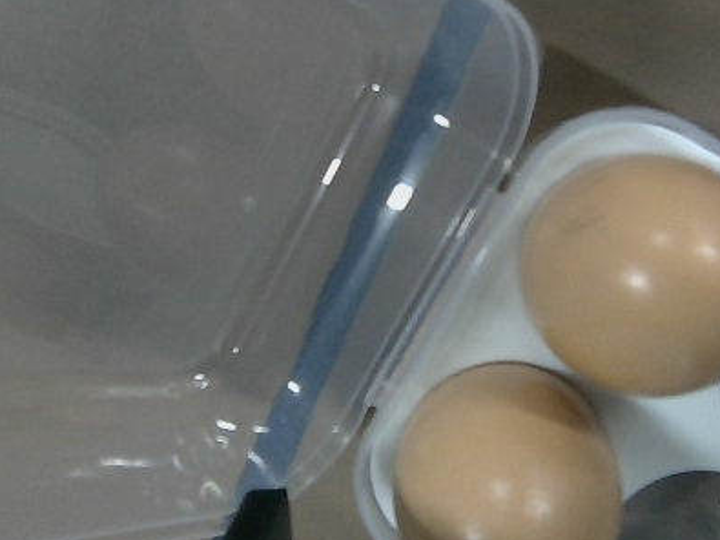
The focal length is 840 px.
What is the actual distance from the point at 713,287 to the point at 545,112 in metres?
0.068

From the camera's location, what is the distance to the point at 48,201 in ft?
0.637

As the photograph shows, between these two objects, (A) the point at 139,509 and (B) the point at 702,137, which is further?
(A) the point at 139,509

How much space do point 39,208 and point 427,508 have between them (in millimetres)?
110

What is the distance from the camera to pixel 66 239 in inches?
7.71

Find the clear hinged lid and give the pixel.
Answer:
(124, 170)

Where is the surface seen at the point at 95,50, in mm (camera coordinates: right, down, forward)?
(-56, -47, 186)

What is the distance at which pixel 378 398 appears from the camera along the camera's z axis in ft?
0.548

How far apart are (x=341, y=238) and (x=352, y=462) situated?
0.055 m

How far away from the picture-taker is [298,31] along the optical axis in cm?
18.0

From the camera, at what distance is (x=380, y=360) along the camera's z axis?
16.9 cm

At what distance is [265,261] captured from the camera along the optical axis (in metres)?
0.193

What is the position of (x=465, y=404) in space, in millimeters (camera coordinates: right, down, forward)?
(19, 25, 154)

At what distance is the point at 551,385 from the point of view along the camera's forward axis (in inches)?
6.16

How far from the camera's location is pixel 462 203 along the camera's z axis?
164mm

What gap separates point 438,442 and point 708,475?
0.080 metres

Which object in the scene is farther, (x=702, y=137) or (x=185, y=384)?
(x=185, y=384)

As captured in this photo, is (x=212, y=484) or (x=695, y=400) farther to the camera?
(x=212, y=484)
